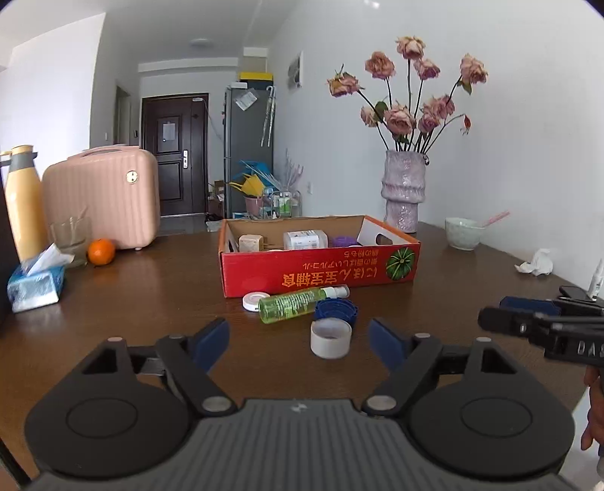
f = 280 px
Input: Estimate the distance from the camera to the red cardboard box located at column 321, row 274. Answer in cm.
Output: 41.4 cm
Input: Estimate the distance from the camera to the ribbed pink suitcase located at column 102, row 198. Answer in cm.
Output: 50.6 cm
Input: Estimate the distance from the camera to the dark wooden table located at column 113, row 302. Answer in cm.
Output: 35.8 cm
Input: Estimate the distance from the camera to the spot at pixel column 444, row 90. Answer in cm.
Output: 75.5 cm
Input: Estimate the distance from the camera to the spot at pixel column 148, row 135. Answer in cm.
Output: 390.1 cm
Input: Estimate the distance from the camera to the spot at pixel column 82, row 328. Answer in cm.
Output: 28.4 cm
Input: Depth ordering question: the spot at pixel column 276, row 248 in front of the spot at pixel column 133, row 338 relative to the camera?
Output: no
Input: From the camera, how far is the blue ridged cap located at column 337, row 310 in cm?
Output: 33.9 cm
